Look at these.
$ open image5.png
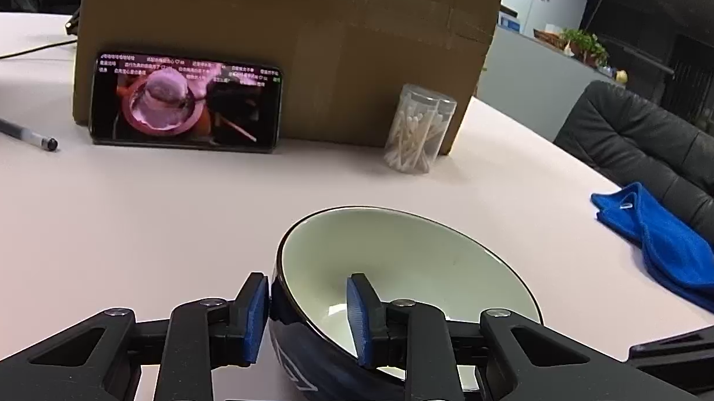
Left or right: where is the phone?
left

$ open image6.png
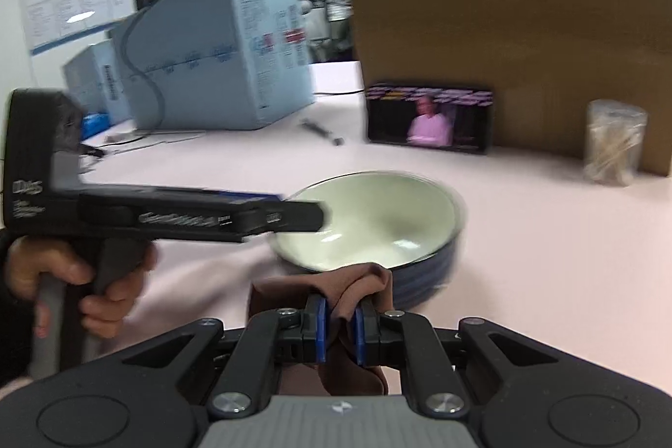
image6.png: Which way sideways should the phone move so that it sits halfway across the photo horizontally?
left

